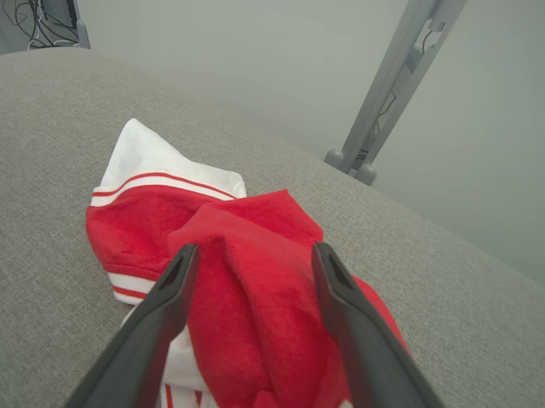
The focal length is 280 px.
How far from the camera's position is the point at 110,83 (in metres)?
0.385

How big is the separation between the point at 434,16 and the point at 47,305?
1.964ft

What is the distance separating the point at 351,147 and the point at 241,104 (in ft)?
0.973

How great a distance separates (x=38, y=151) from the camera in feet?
0.817

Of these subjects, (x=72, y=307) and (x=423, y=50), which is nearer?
(x=72, y=307)

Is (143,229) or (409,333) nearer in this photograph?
(143,229)

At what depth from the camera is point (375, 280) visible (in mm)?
234

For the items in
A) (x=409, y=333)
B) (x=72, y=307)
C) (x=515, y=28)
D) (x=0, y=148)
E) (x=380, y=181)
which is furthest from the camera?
(x=380, y=181)

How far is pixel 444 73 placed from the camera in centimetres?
48.2

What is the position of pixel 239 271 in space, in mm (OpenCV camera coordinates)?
(-13, 26, 106)

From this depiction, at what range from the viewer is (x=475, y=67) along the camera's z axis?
0.455 meters

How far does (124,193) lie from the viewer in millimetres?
182

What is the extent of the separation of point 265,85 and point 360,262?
1.751 feet

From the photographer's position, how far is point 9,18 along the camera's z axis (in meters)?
1.365

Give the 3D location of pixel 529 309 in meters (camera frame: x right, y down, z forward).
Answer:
(0.243, 0.099, 0.267)

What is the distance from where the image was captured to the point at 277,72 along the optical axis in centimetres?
63.3

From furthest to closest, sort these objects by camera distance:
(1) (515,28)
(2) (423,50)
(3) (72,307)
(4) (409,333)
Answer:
1. (2) (423,50)
2. (1) (515,28)
3. (4) (409,333)
4. (3) (72,307)

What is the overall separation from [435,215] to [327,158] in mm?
254

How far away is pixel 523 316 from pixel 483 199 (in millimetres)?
333

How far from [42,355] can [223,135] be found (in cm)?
28.0

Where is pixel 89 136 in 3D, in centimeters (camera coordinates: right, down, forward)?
(-19.0, -7.0, 28.0)

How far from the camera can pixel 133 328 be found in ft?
0.214

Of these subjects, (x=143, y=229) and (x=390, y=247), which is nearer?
(x=143, y=229)
